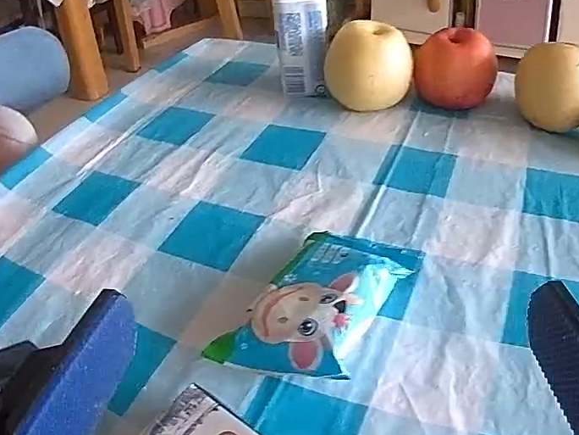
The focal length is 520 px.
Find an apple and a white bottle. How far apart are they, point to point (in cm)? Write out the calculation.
Apple: at (454, 67), depth ≈ 43.4 cm
White bottle: at (300, 37), depth ≈ 46.2 cm
Offset in the image plane ≈ 13.7 cm
Depth offset = 46.2 - 43.4 = 2.8 cm
Straight-line distance = sqrt(offset in the image plane^2 + depth offset^2) = sqrt(13.7^2 + 2.8^2) = 14.0 cm
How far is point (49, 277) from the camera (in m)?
0.305
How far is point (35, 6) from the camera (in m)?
1.396
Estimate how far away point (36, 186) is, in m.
0.392
